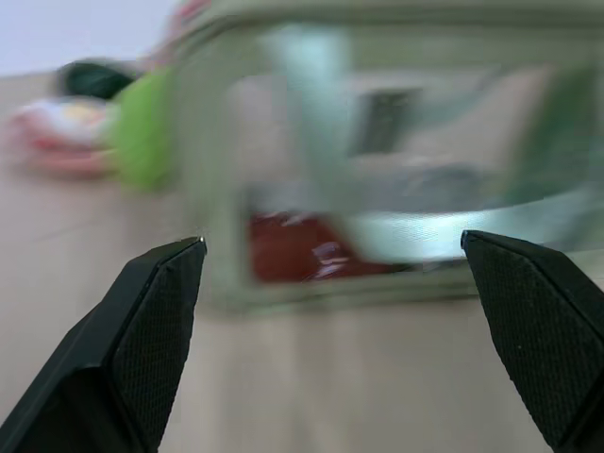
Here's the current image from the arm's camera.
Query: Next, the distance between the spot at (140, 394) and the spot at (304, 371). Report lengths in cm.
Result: 13
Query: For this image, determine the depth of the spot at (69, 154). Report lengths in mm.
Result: 276
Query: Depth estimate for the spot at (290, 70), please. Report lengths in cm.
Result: 14
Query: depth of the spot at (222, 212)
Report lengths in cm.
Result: 17
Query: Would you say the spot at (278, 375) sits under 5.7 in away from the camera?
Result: no
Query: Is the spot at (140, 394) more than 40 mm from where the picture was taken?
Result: yes
